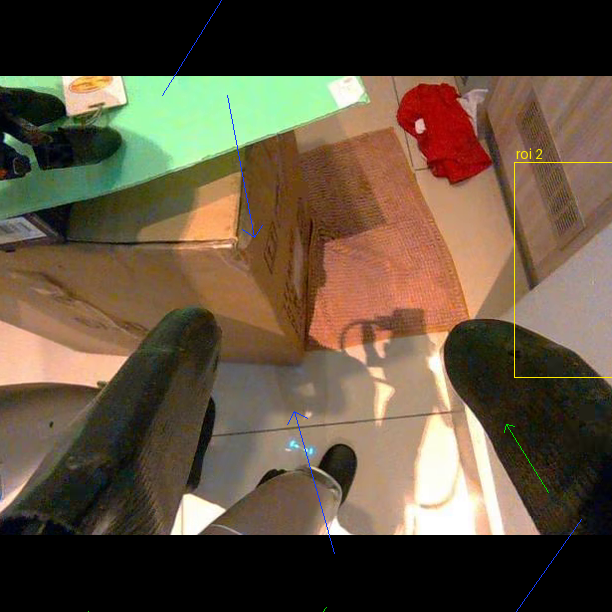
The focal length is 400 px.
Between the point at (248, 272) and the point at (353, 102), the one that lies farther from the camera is the point at (248, 272).
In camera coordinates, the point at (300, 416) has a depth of 74.1 cm.
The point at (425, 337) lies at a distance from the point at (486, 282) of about 16.4 cm.
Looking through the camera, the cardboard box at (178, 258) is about 35.0 cm away.
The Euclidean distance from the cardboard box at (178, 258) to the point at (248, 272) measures 6.3 cm.
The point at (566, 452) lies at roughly 6.5 cm from the camera.
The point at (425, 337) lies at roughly 75.4 cm from the camera.
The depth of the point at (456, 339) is 9.8 cm.
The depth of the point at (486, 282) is 77.2 cm.
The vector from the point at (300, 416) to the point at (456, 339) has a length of 67.4 cm.
